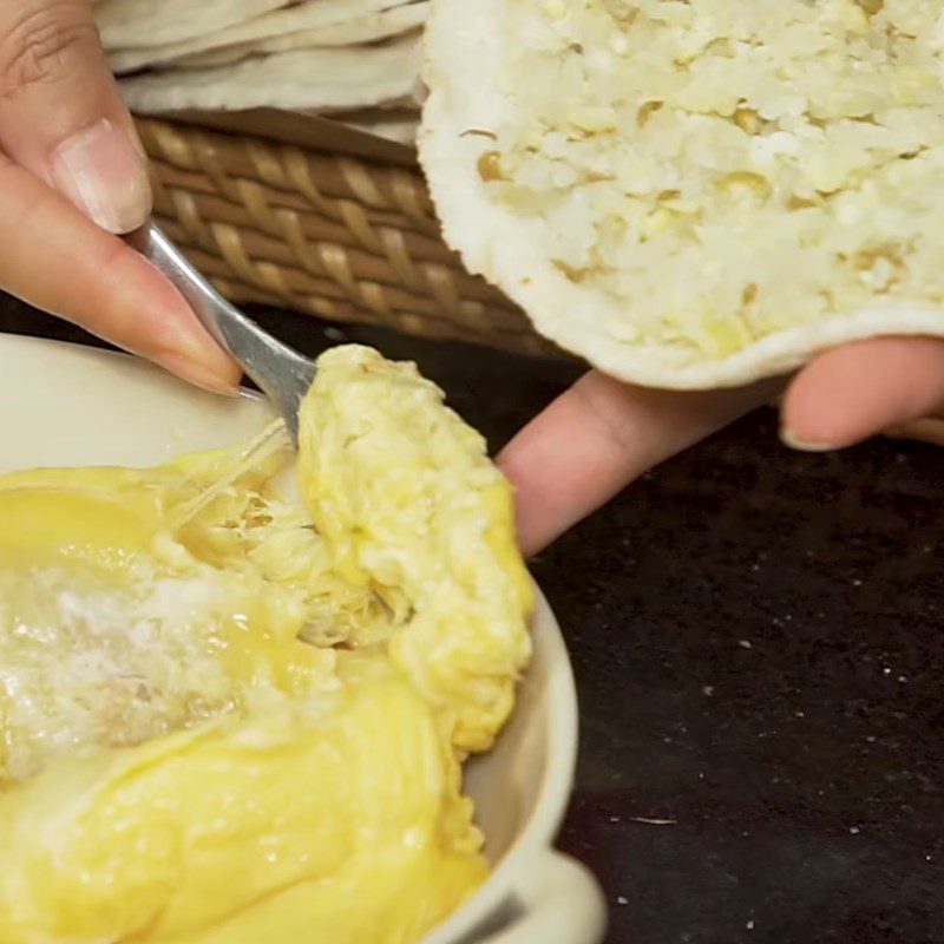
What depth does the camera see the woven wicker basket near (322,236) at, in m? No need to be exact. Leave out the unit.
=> 0.38
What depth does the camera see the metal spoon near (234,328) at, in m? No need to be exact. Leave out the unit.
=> 0.30
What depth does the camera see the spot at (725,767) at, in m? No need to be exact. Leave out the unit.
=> 0.33
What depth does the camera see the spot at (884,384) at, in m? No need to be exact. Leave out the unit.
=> 0.26
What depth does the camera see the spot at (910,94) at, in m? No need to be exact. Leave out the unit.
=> 0.29
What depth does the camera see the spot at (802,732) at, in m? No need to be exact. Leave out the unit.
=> 0.33
